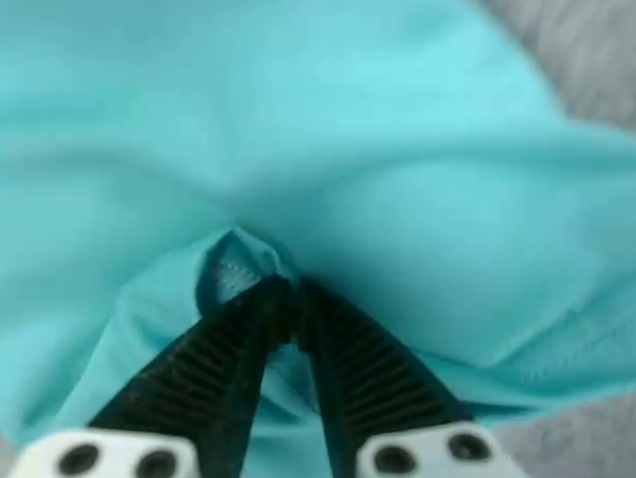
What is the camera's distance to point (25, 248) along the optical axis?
0.137m

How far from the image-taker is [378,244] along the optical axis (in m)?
0.122

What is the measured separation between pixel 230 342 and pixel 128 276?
0.179ft

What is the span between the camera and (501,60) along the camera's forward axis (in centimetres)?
10.5

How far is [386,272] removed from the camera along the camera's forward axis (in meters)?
0.126

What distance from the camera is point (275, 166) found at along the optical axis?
11.5 centimetres

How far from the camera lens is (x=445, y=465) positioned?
2.91 inches

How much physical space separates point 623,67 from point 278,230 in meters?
0.092

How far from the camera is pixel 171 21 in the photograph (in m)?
0.104

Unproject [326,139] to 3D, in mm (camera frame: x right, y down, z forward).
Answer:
(2, -23, 110)

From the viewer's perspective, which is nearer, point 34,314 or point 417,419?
point 417,419

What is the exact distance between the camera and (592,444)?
0.181 meters

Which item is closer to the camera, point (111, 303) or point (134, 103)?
point (134, 103)

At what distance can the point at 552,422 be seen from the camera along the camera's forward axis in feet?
0.570

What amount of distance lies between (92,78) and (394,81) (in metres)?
0.071

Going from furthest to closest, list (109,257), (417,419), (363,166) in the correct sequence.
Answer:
1. (109,257)
2. (363,166)
3. (417,419)

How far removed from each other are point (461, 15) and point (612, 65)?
0.039 metres

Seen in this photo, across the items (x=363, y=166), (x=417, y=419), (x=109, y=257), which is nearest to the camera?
(x=417, y=419)

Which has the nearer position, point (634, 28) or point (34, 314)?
point (634, 28)

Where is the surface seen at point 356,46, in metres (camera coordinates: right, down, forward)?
(0.009, -0.042, 0.104)

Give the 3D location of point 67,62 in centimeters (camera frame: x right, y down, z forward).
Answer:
(-5.9, -4.1, 11.1)

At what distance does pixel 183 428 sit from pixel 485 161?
0.281 feet

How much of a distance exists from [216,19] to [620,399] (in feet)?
0.579
